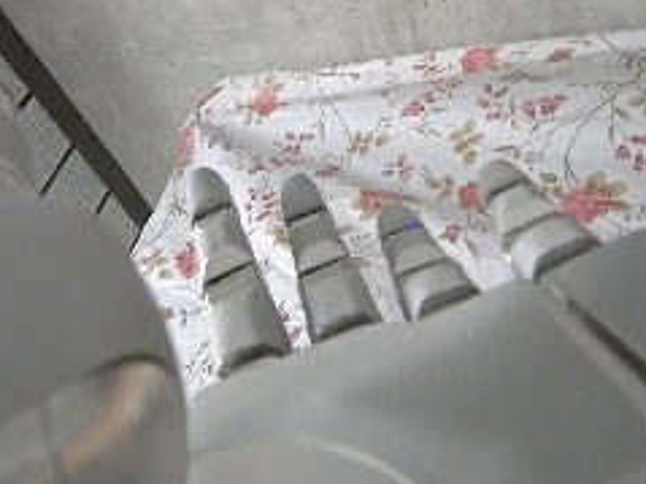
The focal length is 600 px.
- Guess how far the spot at pixel (174, 60) is from the lens. Answer in centimeters.
- 136.8 centimetres.
- Would you say the spot at pixel (236, 90) sits under 48 centimetres away from the camera? Answer yes or no.
- No.
- Distance of the spot at pixel (555, 22) from the lens? Answer in centimeters.
- 103.8 centimetres.
- I'm wondering how far the spot at pixel (236, 90) is from the spot at pixel (366, 47). Answer in centimeters.
- 27.0 centimetres.
- Find the distance between the spot at pixel (236, 193) and the spot at pixel (636, 74). Answer in centimeters.
- 59.1 centimetres.
- How far does the spot at pixel (236, 193) lie from the point of view of this shot? Answer in centimeters.
- 96.0 centimetres.
- More than 110 centimetres between the camera and the spot at pixel (636, 74)? Answer yes or no.
- No.
- Give the 3D distance separating the spot at pixel (555, 22) and the spot at pixel (174, 60). Answer in centimeters.
- 81.9 centimetres.
